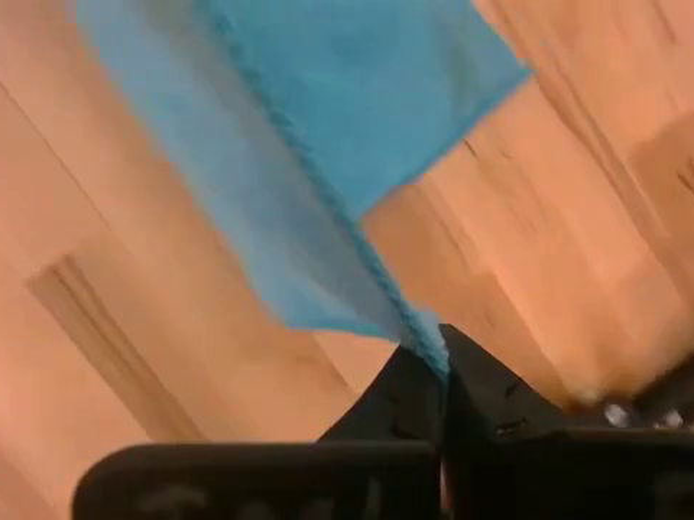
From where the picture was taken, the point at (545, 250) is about 22.7 centimetres away.
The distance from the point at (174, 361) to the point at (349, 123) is 13.4 centimetres.
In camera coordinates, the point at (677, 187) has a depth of 22.9 centimetres.
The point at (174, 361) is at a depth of 21.8 centimetres.
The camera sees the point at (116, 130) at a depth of 20.7 centimetres.
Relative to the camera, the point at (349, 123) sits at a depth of 21.2 centimetres.
